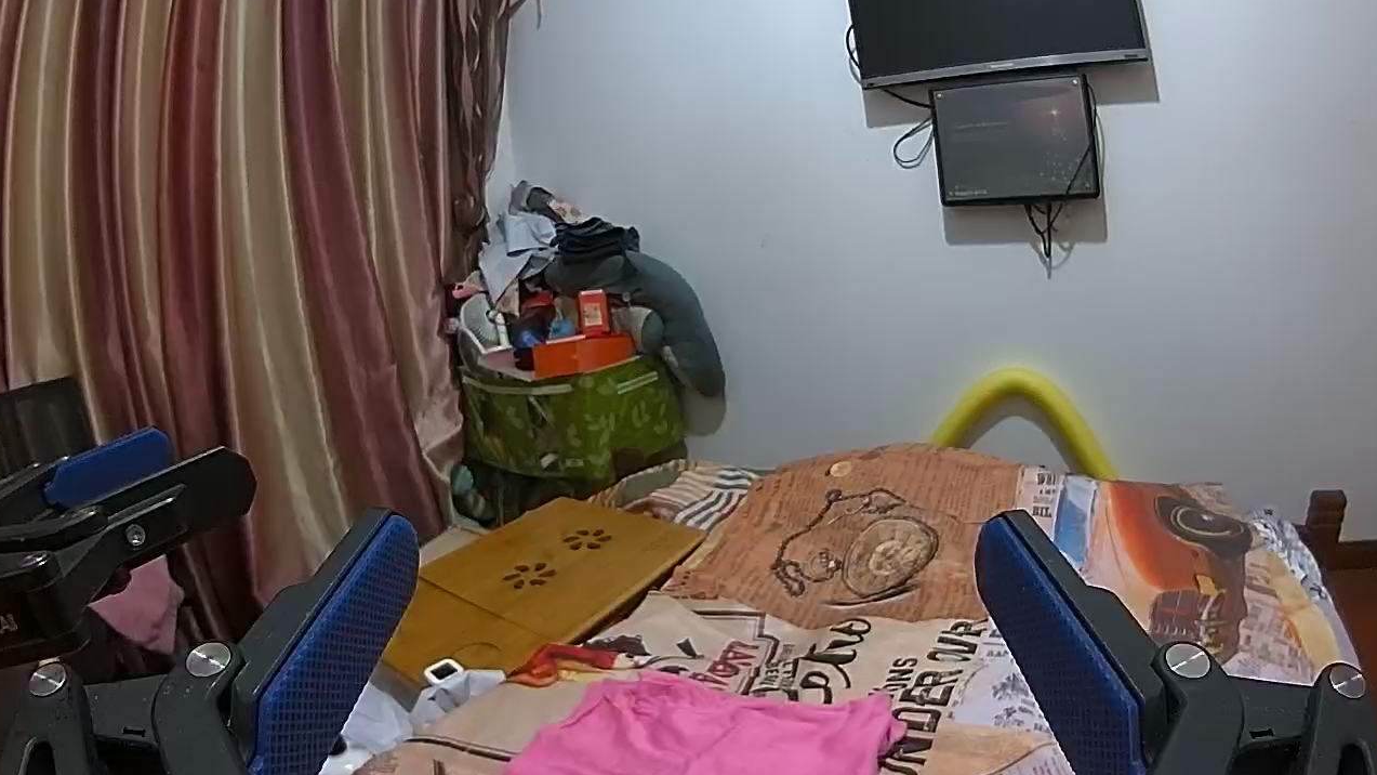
(1) If a gripper carried one of them right in front of its camera, which would leave less of the scene visible, the green bag @ (590, 424) or the pink garment @ (661, 756)?
a. the green bag
b. the pink garment
Solution: a.
(2) Centered and lined up on top of the pink garment @ (661, 756), would the green bag @ (590, 424) extend past both ends of it?
a. no
b. yes
Solution: b.
